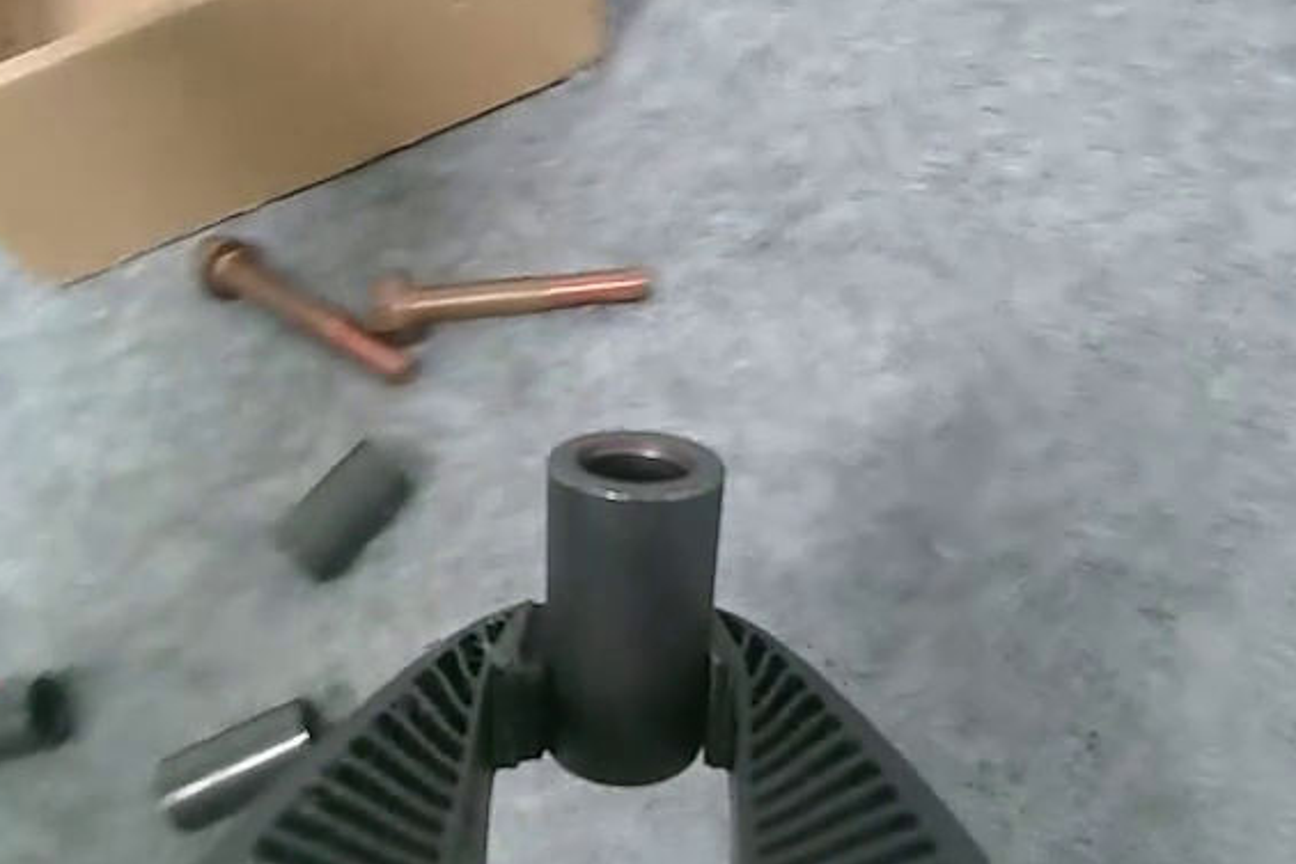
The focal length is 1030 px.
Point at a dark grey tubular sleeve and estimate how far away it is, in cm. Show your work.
Location: (636, 578)
Opposite edges: (629, 785), (636, 432)
Apparent size = √((636 − 629)² + (785 − 432)²) = 353 px
Physical size ≈ 4.3 cm
Distance from the camera = focal length × physical size / apparent size = 1030 × 4.3 / 353 = 12.5 cm
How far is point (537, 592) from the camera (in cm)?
25.1
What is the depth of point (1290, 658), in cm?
22.0
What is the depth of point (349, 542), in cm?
25.4
